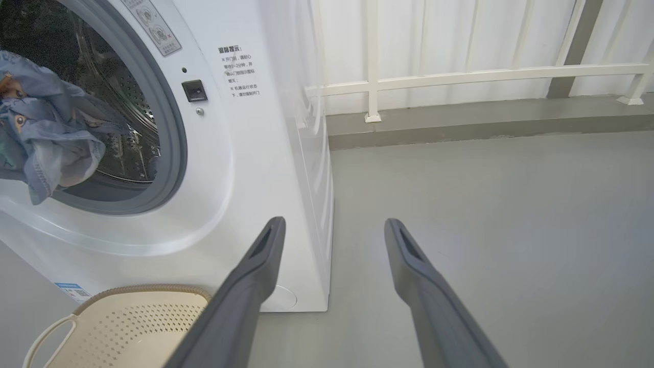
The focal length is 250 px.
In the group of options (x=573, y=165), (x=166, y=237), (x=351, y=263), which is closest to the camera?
(x=166, y=237)

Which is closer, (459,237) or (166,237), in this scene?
(166,237)

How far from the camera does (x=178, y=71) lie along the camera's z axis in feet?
0.806

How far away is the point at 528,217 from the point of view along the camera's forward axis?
0.607 m

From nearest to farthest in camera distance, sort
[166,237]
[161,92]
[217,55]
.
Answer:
1. [217,55]
2. [161,92]
3. [166,237]

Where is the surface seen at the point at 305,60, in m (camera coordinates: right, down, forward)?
(-0.032, -0.187, 0.381)

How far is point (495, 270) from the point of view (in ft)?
1.664

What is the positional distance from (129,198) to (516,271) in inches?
27.74

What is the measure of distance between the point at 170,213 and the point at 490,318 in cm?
55.8

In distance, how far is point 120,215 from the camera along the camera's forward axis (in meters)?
0.373

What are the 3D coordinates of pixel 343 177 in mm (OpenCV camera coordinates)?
(58, -17, 852)

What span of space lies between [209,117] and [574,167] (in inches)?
39.30

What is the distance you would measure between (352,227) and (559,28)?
3.428 feet

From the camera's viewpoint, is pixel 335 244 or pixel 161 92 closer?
pixel 161 92

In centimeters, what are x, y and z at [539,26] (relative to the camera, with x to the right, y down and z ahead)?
(76.0, -55.9, 85.5)

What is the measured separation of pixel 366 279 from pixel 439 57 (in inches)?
33.51

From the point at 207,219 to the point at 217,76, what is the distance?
0.685ft

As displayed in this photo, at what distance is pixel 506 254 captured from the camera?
0.533 meters

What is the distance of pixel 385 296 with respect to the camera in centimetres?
49.5

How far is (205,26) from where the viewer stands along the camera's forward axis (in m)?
0.209

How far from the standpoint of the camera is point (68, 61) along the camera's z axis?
17.66 inches

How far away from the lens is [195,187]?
333 mm

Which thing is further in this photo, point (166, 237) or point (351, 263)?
point (351, 263)
